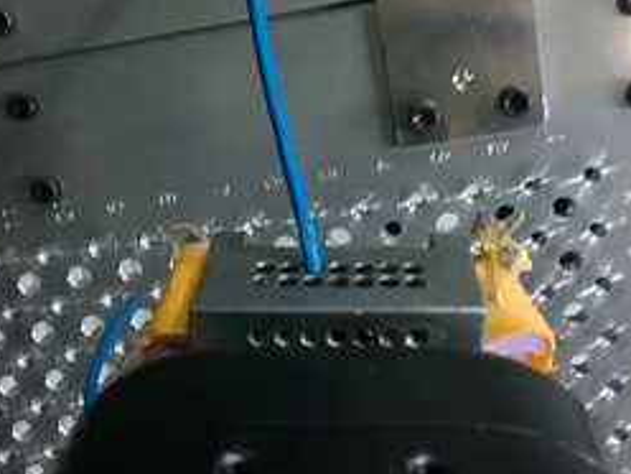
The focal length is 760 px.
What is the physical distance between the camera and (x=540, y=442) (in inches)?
2.99

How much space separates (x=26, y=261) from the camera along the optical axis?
1.046ft

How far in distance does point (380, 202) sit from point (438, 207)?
0.074 feet

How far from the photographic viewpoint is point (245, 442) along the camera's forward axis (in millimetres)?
77

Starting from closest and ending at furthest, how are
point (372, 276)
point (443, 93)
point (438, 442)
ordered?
point (438, 442) → point (372, 276) → point (443, 93)

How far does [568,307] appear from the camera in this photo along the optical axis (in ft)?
0.975

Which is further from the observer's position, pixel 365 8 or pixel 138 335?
pixel 138 335

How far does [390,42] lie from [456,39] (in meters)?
0.024

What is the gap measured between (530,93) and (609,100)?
0.096 feet

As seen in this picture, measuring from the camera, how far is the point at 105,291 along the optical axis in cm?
31.8

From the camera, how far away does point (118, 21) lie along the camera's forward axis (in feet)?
0.957

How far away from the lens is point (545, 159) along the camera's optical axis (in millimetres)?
283

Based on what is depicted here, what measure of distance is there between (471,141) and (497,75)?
0.085 ft

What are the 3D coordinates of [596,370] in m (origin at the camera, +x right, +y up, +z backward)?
(0.111, -0.053, -0.299)

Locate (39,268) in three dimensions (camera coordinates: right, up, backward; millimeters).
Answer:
(-113, -13, -319)

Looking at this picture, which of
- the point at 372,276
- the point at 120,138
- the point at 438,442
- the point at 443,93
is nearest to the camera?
the point at 438,442

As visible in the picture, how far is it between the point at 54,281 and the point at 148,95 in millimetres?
88

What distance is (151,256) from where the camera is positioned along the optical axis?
0.312 meters

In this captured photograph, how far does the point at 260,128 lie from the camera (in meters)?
0.294

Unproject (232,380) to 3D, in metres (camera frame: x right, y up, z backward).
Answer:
(-0.009, -0.016, -0.086)

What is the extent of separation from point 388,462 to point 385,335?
37 millimetres

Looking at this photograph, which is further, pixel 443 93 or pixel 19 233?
pixel 19 233
